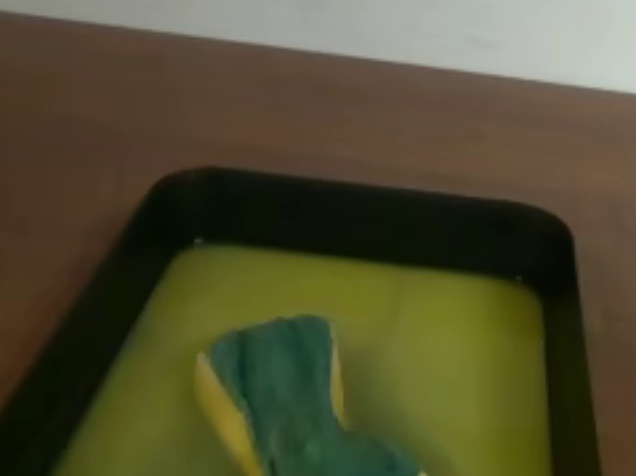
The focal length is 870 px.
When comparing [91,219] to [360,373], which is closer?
[360,373]

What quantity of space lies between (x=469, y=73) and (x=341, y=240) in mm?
251

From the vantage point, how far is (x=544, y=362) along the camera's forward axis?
1.164 feet

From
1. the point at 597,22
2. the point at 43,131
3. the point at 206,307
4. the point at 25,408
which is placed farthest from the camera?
the point at 597,22

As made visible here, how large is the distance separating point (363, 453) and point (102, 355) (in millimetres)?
118

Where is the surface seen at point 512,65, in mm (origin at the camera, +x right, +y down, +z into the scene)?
(141, -125, 607)

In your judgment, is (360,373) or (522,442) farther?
(360,373)

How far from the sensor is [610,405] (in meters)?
0.340

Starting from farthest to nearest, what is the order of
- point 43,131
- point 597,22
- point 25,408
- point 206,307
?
point 597,22
point 43,131
point 206,307
point 25,408

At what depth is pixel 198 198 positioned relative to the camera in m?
0.410

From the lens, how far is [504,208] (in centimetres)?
38.5

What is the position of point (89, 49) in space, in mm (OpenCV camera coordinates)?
(-160, -134, 621)

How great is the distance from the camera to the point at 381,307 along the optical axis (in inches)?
15.07

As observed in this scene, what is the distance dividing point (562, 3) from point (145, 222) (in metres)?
0.345

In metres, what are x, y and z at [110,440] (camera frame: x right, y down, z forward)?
(-0.072, 0.071, 0.320)

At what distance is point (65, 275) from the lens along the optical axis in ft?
1.334

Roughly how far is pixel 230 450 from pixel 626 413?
0.504ft

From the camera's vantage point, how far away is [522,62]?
604mm

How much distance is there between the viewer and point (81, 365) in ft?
1.080

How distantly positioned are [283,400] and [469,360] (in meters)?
0.092

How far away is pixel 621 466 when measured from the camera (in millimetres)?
315

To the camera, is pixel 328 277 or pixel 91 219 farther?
pixel 91 219

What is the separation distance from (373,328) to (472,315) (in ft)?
0.146
